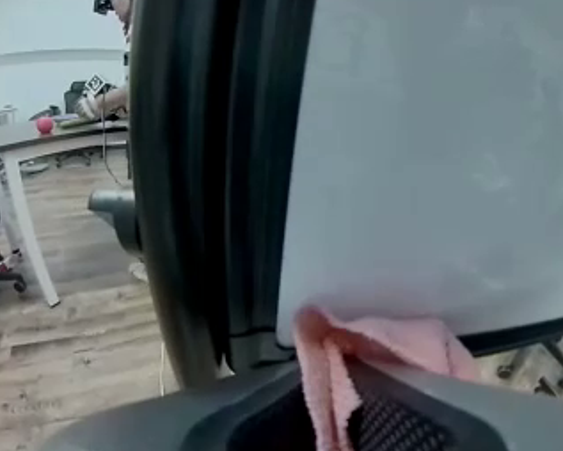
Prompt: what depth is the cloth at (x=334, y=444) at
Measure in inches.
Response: 3.4in.

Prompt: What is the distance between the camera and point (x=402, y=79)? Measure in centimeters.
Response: 8.1cm.

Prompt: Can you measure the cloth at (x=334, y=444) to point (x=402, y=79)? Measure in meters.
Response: 0.140m.

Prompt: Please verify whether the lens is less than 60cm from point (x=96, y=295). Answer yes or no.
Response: No.

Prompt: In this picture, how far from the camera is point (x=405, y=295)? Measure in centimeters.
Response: 11.3cm.

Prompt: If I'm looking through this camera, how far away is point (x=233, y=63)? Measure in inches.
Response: 3.0in.

